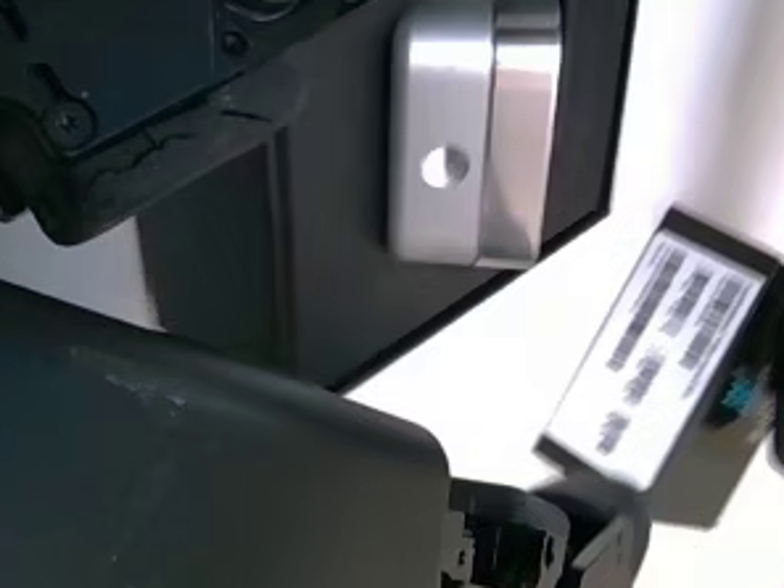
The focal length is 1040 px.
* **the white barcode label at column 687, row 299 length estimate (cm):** 7.5
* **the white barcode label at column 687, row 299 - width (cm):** 3.4
